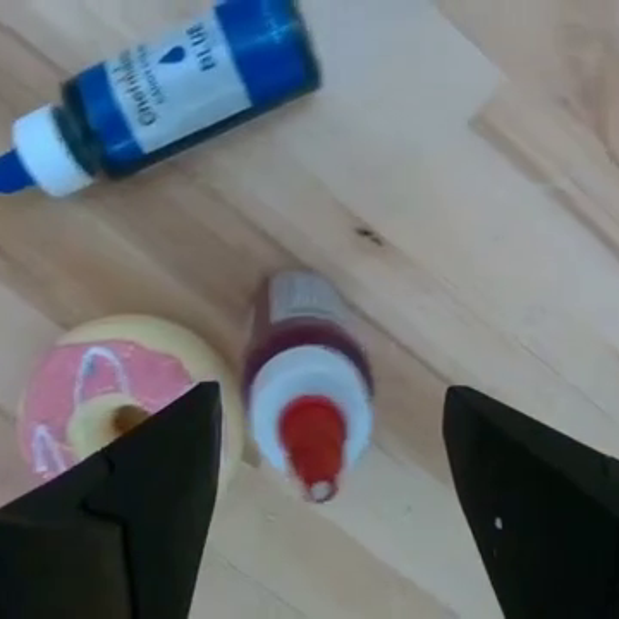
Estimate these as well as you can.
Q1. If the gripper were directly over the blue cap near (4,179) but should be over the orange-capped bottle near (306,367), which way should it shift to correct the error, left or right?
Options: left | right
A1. right

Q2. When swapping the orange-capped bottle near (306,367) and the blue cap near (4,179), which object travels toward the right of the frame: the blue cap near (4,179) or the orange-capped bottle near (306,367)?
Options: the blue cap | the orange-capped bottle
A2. the blue cap

